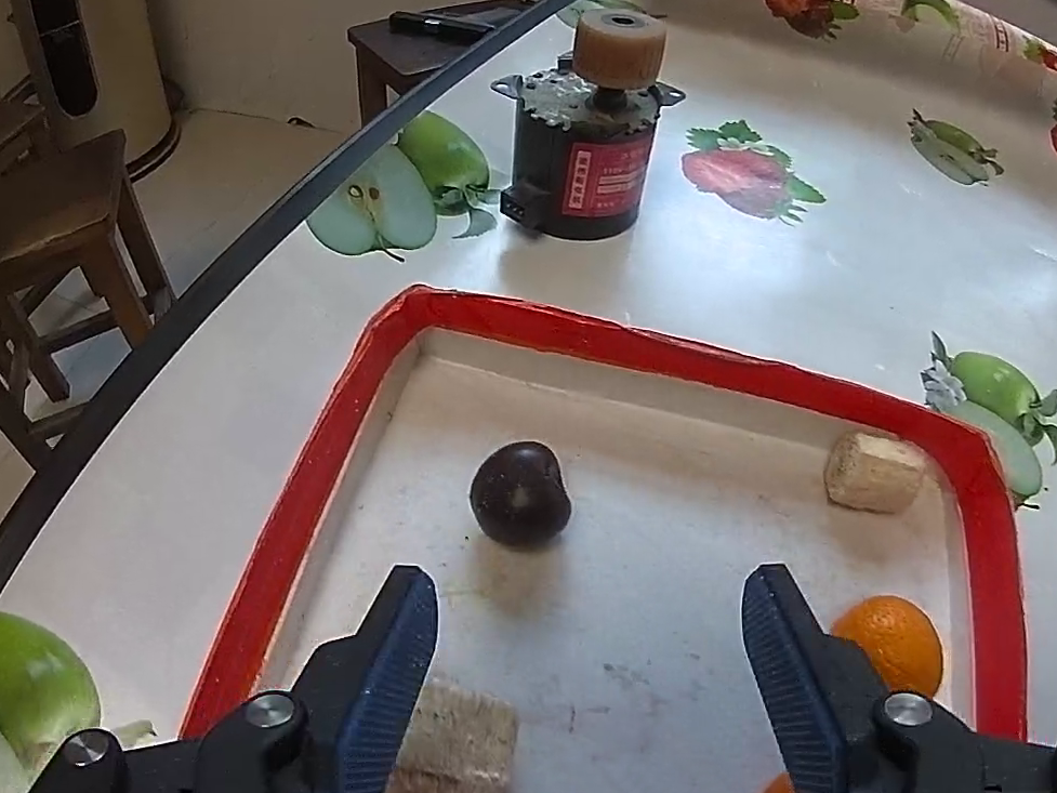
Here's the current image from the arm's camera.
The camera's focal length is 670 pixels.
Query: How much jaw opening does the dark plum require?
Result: 2.5 centimeters
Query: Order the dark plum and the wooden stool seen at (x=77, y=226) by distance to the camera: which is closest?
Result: the dark plum
